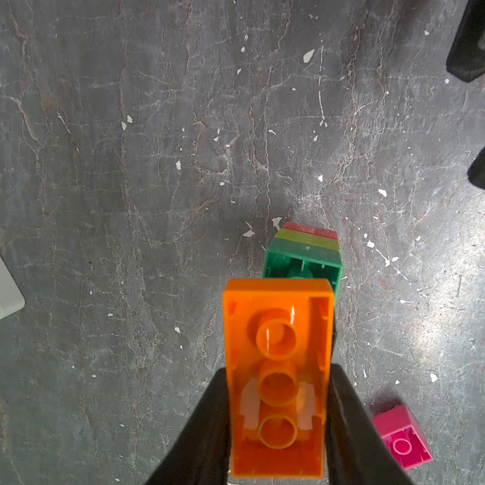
How should I move, left or right, to get my gripper in line with the pink square brick at (396, 425)? right
What's the move from fingertips to the orange lego brick at (277, 312), per gripper axis? Roughly is fine. 0 cm to the left / 3 cm up / 0 cm back
Give me the range from the camera to the pink square brick at (396, 425). Roughly is fine. roughly 21 cm
Along the hand's own axes, what displacement gets it to the green block at (294, 260)? Roughly is fine. 1 cm to the right / 3 cm up / 4 cm forward
